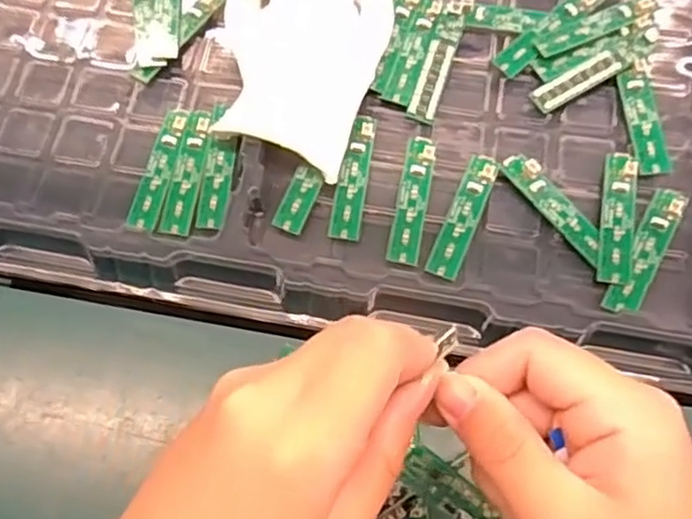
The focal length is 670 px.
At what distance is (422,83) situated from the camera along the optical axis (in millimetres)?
436

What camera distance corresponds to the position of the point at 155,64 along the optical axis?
0.434 meters

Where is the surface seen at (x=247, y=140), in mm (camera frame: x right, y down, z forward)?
(-58, -68, 388)

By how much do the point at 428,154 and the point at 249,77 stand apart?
118mm

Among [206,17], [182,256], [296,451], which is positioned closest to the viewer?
[296,451]

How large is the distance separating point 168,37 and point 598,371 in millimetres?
356

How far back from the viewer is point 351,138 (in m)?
0.412

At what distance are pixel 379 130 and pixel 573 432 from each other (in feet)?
0.872

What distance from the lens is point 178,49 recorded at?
44.0cm

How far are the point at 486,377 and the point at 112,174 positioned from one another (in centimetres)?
28.8

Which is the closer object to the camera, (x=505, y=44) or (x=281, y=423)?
(x=281, y=423)

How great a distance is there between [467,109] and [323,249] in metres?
0.132

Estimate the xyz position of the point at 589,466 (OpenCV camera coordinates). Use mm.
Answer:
(68, 59, 195)

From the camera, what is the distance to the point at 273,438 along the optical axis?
17.1 centimetres

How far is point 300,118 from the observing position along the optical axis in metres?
0.404

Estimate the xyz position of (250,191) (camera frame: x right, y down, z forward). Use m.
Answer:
(-0.054, -0.038, 0.375)

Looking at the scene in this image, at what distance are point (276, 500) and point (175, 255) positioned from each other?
21.7cm

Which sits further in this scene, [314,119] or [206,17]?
[206,17]

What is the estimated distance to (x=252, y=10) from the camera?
17.05 inches

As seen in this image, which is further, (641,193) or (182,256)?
(641,193)

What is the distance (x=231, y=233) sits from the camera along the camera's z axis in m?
0.366

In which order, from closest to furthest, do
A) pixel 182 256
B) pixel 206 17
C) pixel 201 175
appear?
pixel 182 256, pixel 201 175, pixel 206 17

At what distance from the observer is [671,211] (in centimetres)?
39.9
